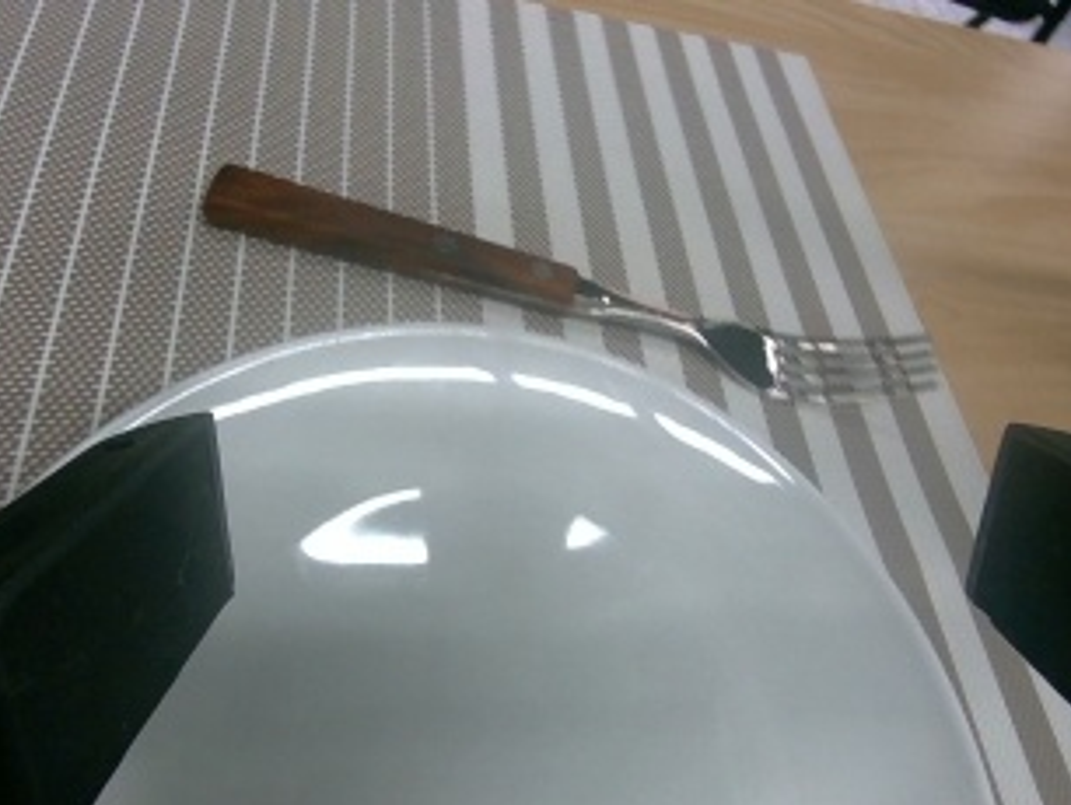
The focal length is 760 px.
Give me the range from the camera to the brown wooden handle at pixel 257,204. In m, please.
Roughly 0.196 m from the viewpoint.
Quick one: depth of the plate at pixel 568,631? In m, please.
The camera is 0.165 m from the plate at pixel 568,631.
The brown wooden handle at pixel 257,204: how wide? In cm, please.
Roughly 1.5 cm.
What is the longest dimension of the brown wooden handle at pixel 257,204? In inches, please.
3.9 in.
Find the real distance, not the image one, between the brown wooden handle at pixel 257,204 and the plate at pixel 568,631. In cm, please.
It's about 13.2 cm.
